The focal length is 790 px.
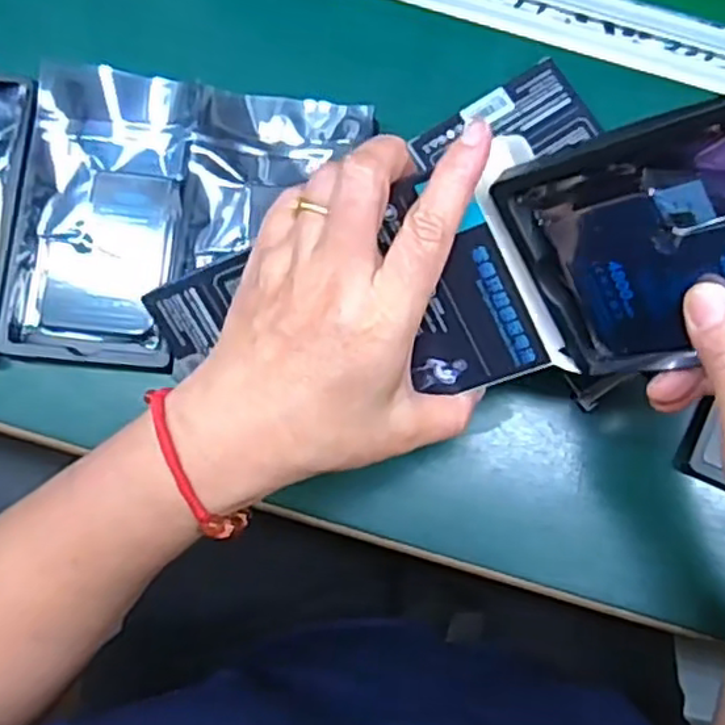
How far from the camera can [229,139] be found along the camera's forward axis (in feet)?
1.45

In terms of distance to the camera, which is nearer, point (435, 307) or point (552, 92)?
point (435, 307)

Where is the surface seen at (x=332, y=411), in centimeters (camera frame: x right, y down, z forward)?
(-0.8, 1.8, 30.1)

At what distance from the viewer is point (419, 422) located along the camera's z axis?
32.7 centimetres

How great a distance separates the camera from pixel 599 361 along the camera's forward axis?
1.044ft

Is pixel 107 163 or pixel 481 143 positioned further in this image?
pixel 107 163

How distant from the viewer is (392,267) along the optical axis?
11.63 inches

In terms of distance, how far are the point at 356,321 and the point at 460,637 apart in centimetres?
26.2

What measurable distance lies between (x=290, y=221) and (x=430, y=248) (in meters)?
0.06

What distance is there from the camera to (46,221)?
45.5cm

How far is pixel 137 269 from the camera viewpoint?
0.45 m

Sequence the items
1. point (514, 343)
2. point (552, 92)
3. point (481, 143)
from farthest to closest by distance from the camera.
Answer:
point (552, 92) > point (514, 343) > point (481, 143)

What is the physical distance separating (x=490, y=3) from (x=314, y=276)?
26.1 cm

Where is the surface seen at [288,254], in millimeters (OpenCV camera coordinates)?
(-26, -42, 310)

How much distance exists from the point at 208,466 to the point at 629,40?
35.0 centimetres

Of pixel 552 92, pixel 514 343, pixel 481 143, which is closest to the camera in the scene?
pixel 481 143

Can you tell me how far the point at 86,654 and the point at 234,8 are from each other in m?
0.37

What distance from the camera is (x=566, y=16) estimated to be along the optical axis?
459 millimetres

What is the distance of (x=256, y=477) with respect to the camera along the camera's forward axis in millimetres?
304

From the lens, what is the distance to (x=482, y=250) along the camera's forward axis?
0.31 metres

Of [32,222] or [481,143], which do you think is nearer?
[481,143]

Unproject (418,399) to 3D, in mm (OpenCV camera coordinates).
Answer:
(26, 15, 329)

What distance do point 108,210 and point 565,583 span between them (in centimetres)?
32.0
